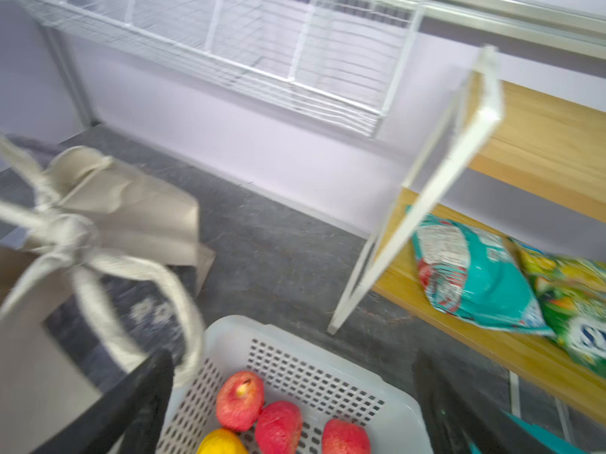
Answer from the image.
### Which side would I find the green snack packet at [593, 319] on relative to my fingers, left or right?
right

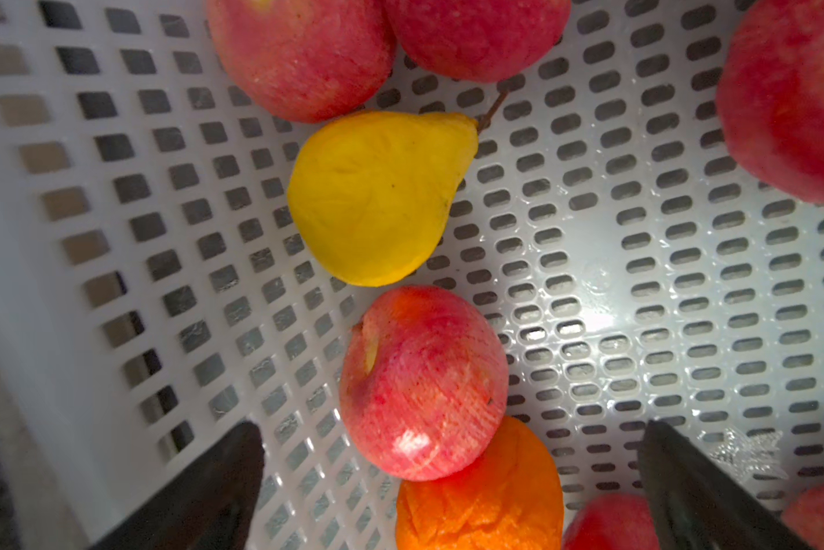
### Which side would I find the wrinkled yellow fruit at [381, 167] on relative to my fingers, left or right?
left

